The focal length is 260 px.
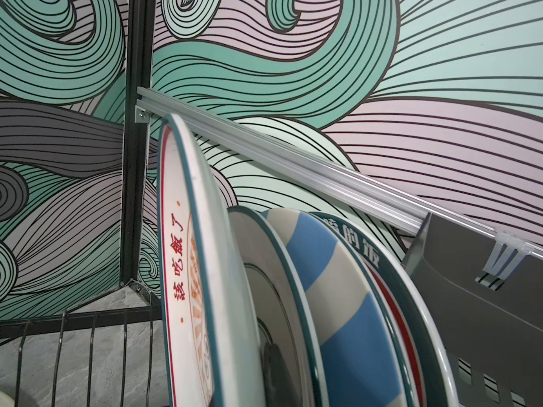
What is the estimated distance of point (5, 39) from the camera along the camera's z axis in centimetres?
31.6

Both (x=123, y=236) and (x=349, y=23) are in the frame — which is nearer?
(x=349, y=23)

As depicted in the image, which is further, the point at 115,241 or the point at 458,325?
the point at 115,241

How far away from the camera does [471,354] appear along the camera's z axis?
0.150 m

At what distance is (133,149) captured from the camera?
0.501 meters

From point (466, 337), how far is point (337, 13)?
0.992 feet

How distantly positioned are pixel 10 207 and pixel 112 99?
0.228 metres

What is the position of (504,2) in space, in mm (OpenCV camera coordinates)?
(189, -154, 233)

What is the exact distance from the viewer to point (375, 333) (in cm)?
11.9

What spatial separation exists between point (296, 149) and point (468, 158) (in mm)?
171

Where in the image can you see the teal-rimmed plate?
(276,284)

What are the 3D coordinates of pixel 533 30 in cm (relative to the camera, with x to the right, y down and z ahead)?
(20.8, -12.9, 22.8)

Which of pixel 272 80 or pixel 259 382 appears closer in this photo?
pixel 259 382

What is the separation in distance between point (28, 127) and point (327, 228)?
18.15 inches

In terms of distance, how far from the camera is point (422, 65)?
0.269 meters

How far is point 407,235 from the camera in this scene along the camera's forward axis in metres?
0.295

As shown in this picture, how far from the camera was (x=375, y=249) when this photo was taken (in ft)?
0.512

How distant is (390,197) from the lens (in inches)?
10.72
